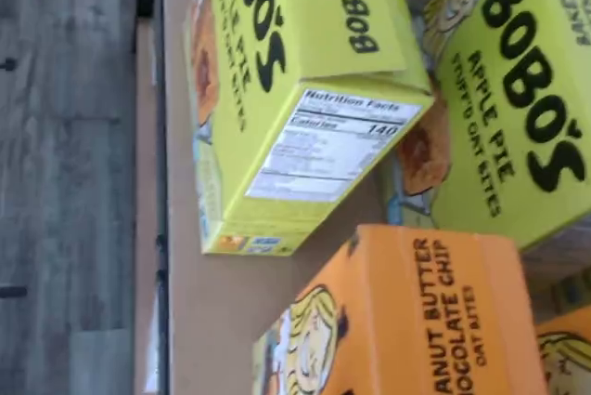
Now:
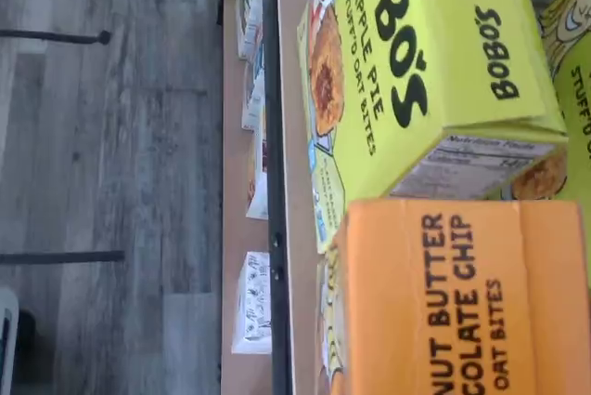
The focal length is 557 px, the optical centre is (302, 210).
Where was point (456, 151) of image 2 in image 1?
[319, 113]
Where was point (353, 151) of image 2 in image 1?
[228, 131]
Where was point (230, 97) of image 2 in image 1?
[144, 124]
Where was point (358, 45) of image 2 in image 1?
[228, 19]
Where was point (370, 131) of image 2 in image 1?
[241, 105]
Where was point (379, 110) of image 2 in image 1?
[247, 80]
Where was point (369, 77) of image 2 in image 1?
[238, 49]
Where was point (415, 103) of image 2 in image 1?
[275, 62]
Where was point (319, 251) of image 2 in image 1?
[203, 250]
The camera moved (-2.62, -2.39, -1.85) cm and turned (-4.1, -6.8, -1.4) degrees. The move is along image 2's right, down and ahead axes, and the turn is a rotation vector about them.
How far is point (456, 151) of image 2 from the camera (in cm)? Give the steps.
Match in image 1: (319, 113)
Lens distortion: small
Corrected for the turn = (319, 113) rotated by (4.1, 6.8, 1.4) degrees = (389, 71)
Parallax in y = 71 − 151 = -80 px
Pixels from centre = 71 − 210 = -139 px
Depth = (focal length × move down − pixels from centre × move ahead) ÷ parallax = (557 × (-2.39) − (-139) × (-1.85)) ÷ (-80) = (-1331.23 − 257.15) ÷ (-80) = -1588.38 ÷ (-80) = 19.9 cm
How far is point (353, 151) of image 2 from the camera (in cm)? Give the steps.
Match in image 1: (228, 131)
Lens distortion: small
Corrected for the turn = (228, 131) rotated by (4.1, 6.8, 1.4) degrees = (296, 90)
Parallax in y = 90 − 151 = -61 px
Pixels from centre = 90 − 210 = -120 px
Depth = (focal length × move down − pixels from centre × move ahead) ÷ parallax = (557 × (-2.39) − (-120) × (-1.85)) ÷ (-61) = (-1331.23 − 222) ÷ (-61) = -1553.23 ÷ (-61) = 25.5 cm
